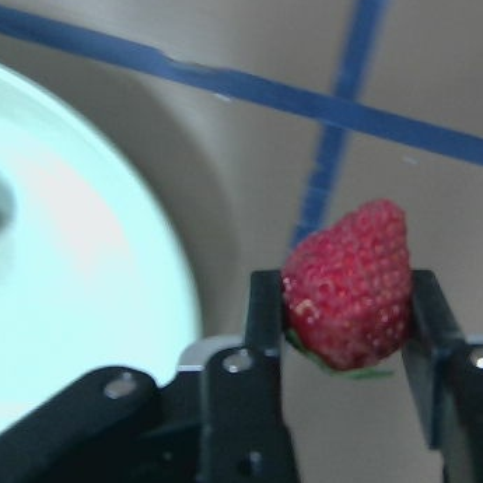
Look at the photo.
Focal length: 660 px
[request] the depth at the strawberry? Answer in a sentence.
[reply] The strawberry sits about 133mm away.
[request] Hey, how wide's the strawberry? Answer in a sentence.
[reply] My estimate is 27mm.
